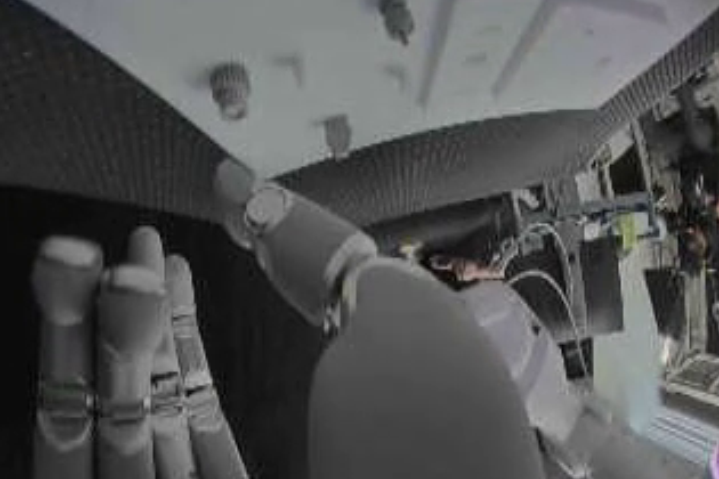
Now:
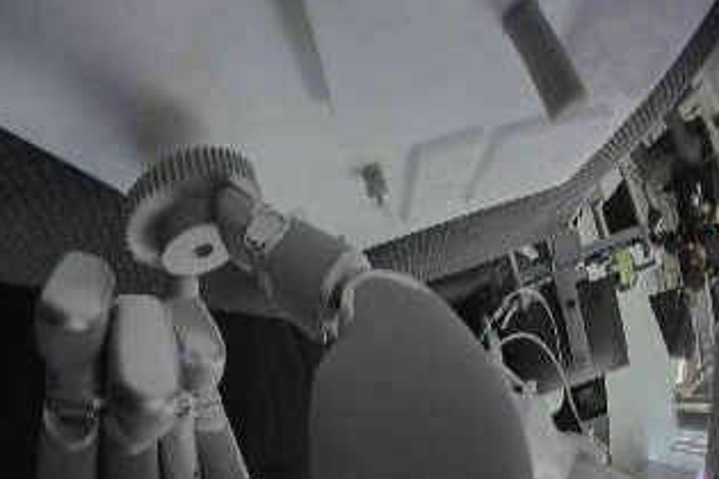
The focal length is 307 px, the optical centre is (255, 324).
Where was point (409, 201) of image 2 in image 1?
[432, 78]
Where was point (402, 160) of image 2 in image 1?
[433, 7]
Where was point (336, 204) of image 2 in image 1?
[342, 58]
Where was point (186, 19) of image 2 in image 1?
out of view
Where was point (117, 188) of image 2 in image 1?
out of view
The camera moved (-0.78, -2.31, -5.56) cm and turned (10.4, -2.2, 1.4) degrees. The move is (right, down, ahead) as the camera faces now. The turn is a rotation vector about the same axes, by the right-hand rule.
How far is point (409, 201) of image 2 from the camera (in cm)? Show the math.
Same point in image 1: (432, 78)
Lens distortion: too large to triangulate
Depth ≈ 23.4 cm
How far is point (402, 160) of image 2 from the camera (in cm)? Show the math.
Same point in image 1: (433, 7)
Lens distortion: too large to triangulate
Depth ≈ 17.9 cm
